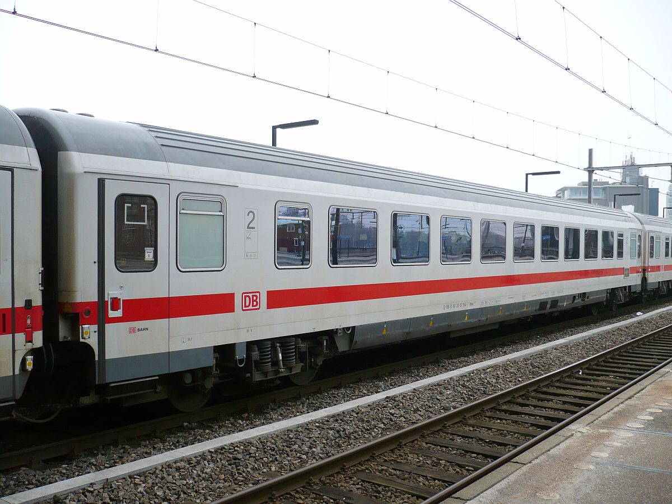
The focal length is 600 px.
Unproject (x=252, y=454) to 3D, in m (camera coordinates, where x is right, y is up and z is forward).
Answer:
(-0.86, -2.08, 6.19)

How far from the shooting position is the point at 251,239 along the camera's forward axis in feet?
25.4

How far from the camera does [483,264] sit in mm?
12727

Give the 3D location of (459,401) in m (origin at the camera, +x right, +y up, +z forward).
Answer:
(1.77, -2.13, 8.59)

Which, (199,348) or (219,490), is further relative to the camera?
(199,348)

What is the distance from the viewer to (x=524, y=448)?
6230mm

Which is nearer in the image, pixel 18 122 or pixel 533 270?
pixel 18 122

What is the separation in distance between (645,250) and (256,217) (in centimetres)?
1963

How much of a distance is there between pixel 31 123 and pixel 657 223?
79.4 feet

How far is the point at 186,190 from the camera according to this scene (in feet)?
23.0

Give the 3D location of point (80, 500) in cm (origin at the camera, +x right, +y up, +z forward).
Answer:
(-210, -205, 494)

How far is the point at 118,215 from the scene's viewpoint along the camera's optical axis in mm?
6363

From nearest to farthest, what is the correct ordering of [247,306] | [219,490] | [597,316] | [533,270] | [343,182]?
1. [219,490]
2. [247,306]
3. [343,182]
4. [533,270]
5. [597,316]

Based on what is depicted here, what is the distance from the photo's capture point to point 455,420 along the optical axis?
7.57m

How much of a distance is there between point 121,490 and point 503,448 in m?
4.02

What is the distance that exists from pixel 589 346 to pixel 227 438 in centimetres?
972

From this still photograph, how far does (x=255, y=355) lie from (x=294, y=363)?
85 cm

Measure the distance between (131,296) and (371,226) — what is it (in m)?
4.43

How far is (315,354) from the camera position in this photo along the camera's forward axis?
9.16 m

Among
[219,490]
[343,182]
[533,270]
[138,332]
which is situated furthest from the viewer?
[533,270]

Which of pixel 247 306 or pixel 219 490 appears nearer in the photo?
pixel 219 490

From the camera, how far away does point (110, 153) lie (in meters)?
6.37

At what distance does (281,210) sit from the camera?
816 cm
